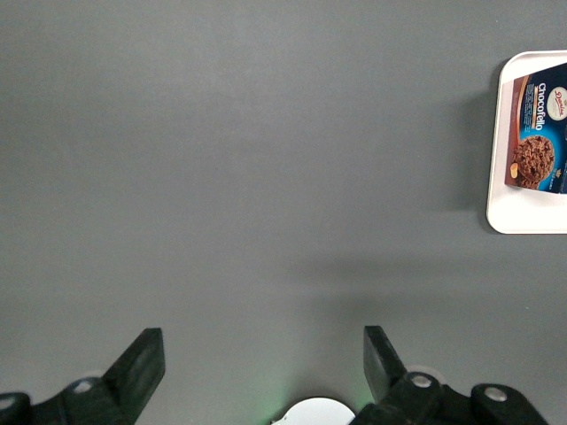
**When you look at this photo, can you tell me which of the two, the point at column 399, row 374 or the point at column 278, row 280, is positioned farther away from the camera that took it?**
The point at column 278, row 280 is the more distant one.

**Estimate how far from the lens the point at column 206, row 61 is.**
Looks like 486 mm.

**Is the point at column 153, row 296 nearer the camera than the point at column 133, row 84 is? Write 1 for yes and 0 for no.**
0

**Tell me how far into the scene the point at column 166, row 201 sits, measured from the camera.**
That's 545 mm.

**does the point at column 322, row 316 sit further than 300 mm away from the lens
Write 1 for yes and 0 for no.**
1

